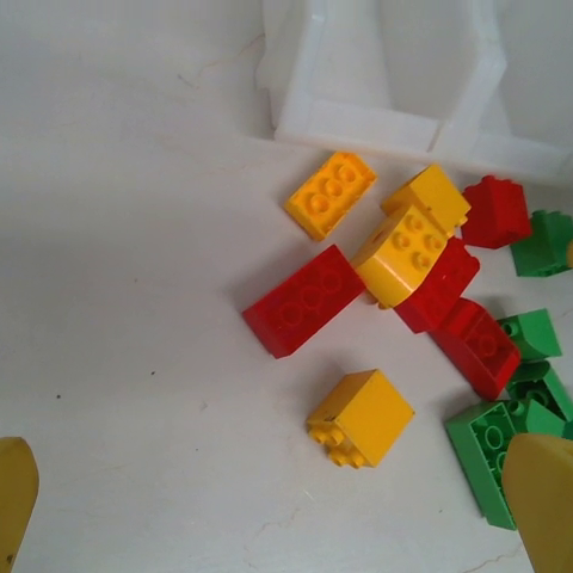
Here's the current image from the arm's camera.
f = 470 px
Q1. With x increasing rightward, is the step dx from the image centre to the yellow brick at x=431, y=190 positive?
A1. Yes

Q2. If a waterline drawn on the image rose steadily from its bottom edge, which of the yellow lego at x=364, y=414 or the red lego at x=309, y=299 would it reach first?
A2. The yellow lego

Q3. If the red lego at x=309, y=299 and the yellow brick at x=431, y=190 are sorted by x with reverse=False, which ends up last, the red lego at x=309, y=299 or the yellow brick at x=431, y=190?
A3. The yellow brick

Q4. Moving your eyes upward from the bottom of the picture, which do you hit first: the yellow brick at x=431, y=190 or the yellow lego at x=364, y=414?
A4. The yellow lego

